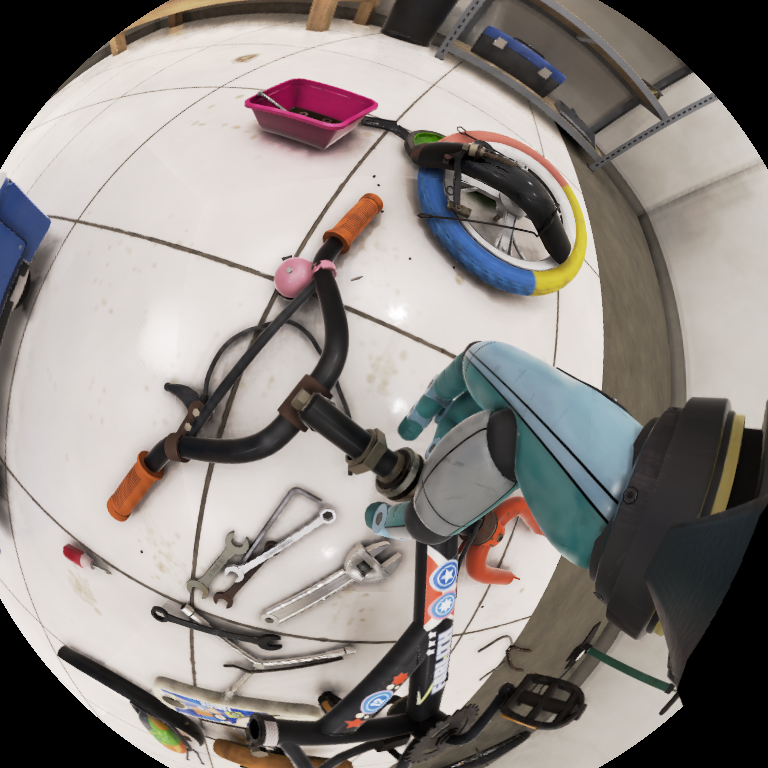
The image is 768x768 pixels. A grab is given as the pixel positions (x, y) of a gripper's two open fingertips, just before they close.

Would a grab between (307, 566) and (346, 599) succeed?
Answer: Yes

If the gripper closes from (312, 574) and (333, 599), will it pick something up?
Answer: Yes

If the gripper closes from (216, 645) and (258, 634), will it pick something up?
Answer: No

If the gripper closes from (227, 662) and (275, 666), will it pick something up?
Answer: No

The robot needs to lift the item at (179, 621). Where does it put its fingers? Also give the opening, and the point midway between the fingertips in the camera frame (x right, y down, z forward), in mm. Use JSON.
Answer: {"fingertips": [[236, 623], [237, 655]], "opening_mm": 75, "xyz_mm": [-184, 321, 180]}

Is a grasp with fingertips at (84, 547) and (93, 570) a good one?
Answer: Yes

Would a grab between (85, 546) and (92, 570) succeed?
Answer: Yes

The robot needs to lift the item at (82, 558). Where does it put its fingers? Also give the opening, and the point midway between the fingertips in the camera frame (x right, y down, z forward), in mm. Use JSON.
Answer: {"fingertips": [[78, 536], [89, 573]], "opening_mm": 58, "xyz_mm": [-385, 220, 121]}

